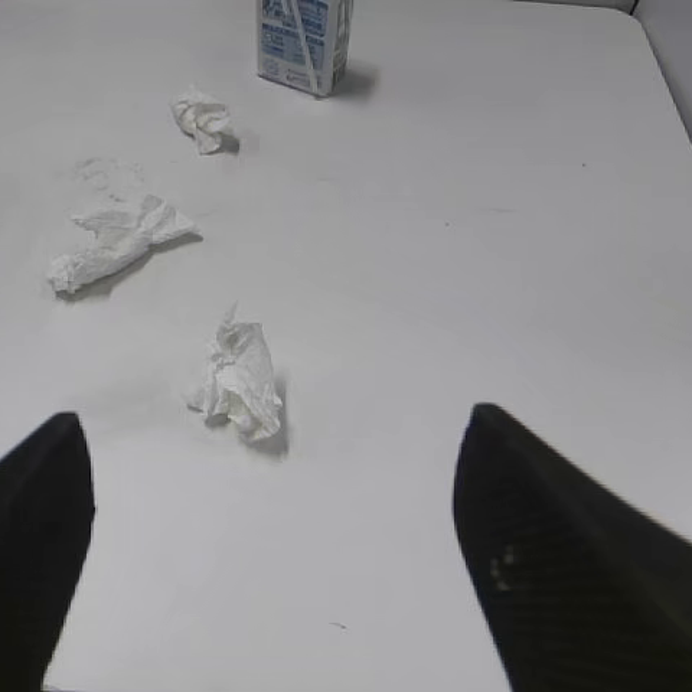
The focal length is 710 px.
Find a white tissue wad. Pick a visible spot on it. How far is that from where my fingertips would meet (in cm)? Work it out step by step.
Where the fingertips would meet: pixel (278, 468), depth ≈ 12.1 cm
White tissue wad: pixel (127, 231), depth ≈ 41.4 cm
Ahead = object depth − fingertip depth = 41.4 − 12.1 = 29.3 cm
Right of the fingertips ≈ -9.1 cm
Down from the fingertips ≈ -7.7 cm
Distance = √(ahead² + right² + down²) = √(29.3² + (-9.1)² + (-7.7)²) = 31.6 cm
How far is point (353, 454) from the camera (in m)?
0.340
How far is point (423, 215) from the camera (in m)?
0.444
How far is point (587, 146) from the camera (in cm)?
49.1
